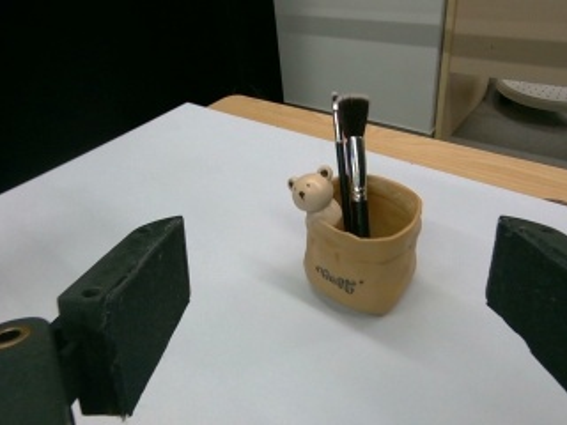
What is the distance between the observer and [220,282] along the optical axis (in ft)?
1.065

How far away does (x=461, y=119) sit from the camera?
168.8 centimetres

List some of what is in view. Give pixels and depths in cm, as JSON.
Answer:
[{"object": "makeup brush", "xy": [351, 160], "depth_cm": 27.3}, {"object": "small tan holder", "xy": [364, 257], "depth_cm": 23.8}]

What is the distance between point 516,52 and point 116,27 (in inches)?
48.79

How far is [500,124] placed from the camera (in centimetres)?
165.1

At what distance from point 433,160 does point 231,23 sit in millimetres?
1196

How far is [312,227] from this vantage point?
0.841 feet

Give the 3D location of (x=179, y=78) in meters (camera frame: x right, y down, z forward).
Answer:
(-0.354, -0.460, 1.340)

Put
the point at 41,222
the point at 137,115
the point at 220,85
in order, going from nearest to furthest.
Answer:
the point at 41,222, the point at 137,115, the point at 220,85

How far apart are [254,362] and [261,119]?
42.5 centimetres

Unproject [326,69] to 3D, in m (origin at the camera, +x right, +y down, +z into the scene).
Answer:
(0.190, -0.619, 1.660)

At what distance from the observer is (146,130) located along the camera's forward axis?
58.7cm

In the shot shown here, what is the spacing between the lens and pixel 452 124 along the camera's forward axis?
62.97 inches

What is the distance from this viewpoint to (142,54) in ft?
3.965

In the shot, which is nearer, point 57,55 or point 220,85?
point 57,55

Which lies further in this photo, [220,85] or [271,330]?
[220,85]

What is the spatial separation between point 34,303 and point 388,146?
41.5cm

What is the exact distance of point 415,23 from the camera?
1.320 metres
